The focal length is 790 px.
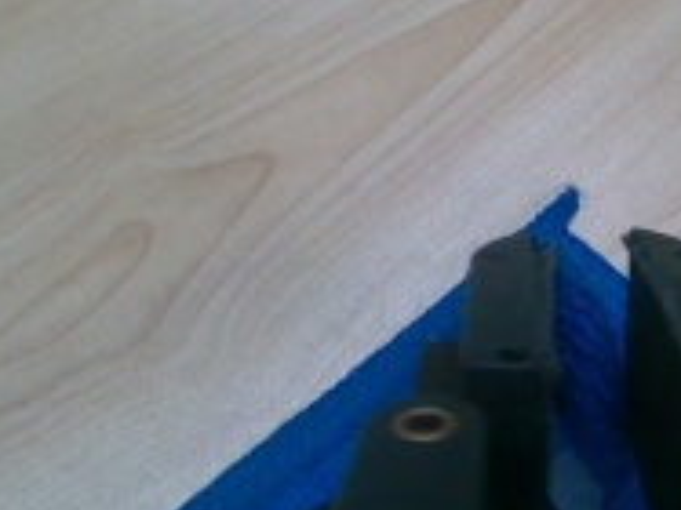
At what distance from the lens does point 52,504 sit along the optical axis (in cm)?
13.4

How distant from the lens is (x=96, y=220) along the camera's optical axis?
0.498 feet

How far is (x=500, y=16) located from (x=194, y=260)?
0.08 metres

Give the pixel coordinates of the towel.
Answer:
[569,256]

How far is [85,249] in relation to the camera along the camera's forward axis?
0.15 meters

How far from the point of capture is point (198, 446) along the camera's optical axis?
13.7cm

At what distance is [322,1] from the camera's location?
6.70 inches

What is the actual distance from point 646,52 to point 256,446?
0.12 meters

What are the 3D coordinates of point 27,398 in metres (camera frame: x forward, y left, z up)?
(0.140, 0.049, -0.023)

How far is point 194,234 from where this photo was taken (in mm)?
151

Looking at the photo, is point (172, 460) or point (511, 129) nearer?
point (172, 460)

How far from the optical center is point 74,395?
14.0 centimetres

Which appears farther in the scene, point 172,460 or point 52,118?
point 52,118

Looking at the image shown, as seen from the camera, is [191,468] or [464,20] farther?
[464,20]

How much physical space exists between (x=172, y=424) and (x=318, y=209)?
0.05 m

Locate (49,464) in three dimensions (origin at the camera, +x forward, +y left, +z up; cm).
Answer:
(13.6, 4.5, -3.3)

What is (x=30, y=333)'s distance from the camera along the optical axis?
14.4 centimetres

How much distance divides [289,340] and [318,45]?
6.2 centimetres
